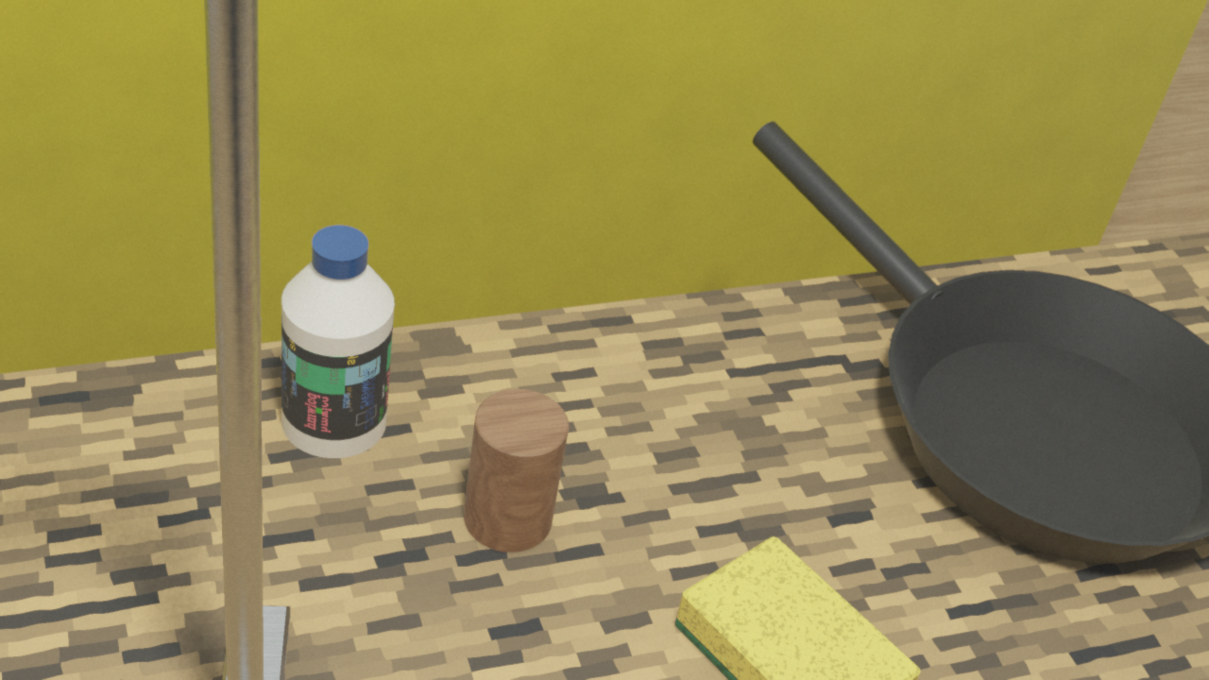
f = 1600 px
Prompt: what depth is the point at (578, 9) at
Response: about 1.200 m

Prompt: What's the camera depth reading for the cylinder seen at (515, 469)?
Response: about 0.848 m

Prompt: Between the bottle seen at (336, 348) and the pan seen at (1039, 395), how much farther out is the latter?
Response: about 0.179 m

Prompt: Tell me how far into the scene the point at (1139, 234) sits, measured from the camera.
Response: about 2.600 m

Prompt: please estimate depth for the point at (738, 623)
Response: about 0.843 m

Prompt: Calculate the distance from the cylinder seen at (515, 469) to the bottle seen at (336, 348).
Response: about 0.119 m

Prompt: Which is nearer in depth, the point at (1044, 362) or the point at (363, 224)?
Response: the point at (1044, 362)

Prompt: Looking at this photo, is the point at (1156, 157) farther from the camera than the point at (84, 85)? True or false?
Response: true

